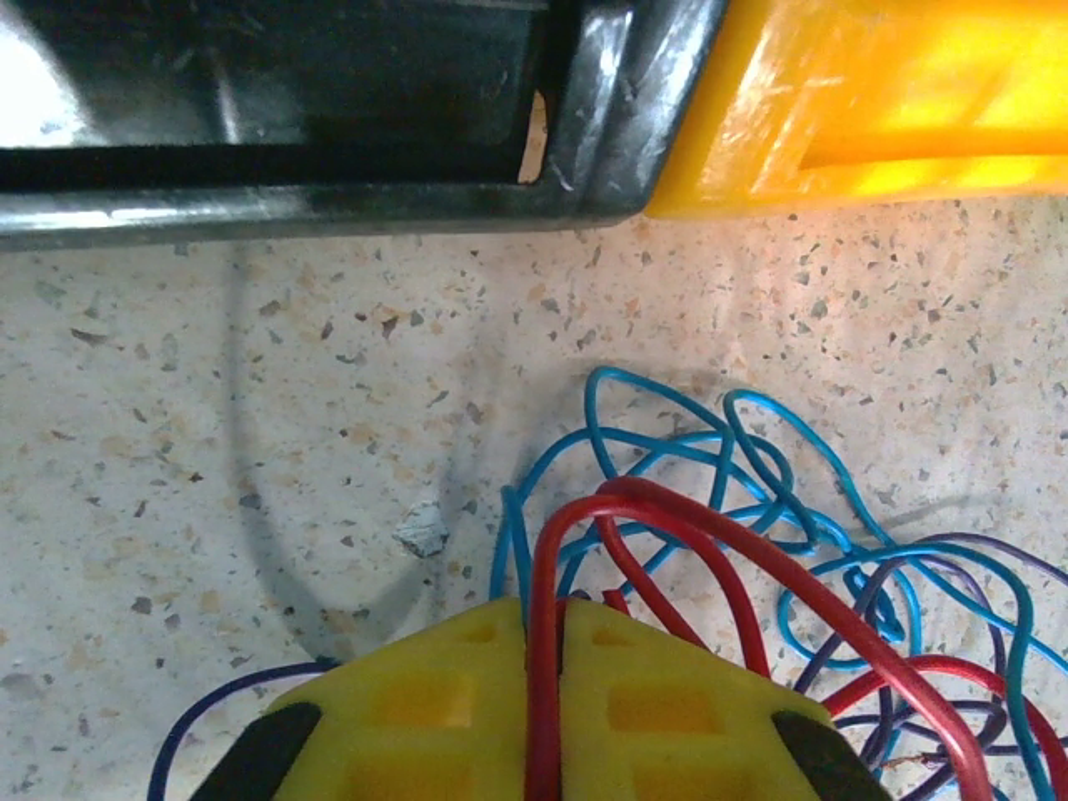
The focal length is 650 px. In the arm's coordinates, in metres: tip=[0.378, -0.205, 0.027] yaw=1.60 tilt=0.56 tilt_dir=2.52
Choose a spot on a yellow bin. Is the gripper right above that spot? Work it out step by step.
Yellow bin: at (831, 100)
Going straight down, the gripper lands at: (513, 605)
Gap right in the picture ≈ 0.022 m
Gap up in the picture ≈ 0.068 m
Picture right, in the arm's axes = (cos(yaw), sin(yaw)) = (cos(1.60), sin(1.60)) = (-0.029, 1.000)
Picture up, in the arm's axes = (-sin(yaw), cos(yaw)) = (-1.000, -0.029)
Move = gap right × picture right + gap up × picture up = 0.022 × (-0.029, 1.000) + 0.068 × (-1.000, -0.029) = (-0.069, 0.020) m
Goal = tip + move = (0.378, -0.205) + (-0.069, 0.020) = (0.309, -0.185) m
Distance to move = √((-0.069)² + 0.020²) = 0.072 m
Lined up (within 0.02 m)? 0.072 ≥ 0.02, so no
